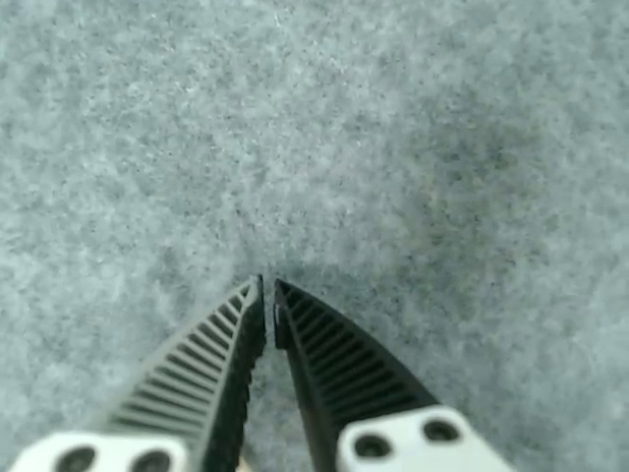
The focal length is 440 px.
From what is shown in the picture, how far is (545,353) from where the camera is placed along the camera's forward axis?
140mm

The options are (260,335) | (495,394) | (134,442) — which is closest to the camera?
(134,442)

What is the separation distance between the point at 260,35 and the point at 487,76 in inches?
2.69

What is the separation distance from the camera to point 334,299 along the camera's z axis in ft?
0.428

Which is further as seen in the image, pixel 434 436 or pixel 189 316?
pixel 189 316

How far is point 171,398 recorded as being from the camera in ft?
0.274

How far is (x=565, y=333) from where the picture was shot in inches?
5.55

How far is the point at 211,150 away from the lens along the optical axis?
0.408ft

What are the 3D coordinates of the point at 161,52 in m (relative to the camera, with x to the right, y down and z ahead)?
(-0.042, -0.050, 0.122)

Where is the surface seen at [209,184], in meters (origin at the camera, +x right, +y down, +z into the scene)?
(-0.029, -0.015, 0.125)

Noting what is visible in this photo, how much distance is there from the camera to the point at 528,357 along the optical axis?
0.457 ft

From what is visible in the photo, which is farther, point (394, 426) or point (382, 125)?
point (382, 125)

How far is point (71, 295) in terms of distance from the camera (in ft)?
0.398

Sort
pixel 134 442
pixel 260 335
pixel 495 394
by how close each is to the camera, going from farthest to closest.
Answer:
pixel 495 394
pixel 260 335
pixel 134 442

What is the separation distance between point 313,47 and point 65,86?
68mm

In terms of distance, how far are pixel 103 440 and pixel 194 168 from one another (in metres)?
0.074

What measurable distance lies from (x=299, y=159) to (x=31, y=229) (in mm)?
75

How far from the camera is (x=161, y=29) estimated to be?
0.398 ft

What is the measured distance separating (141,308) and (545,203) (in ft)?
0.409

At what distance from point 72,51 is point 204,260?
66 mm

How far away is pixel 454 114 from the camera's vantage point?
13.3 cm

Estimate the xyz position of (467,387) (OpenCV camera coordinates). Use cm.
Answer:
(4.7, 4.6, 13.7)

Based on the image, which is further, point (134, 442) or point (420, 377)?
point (420, 377)
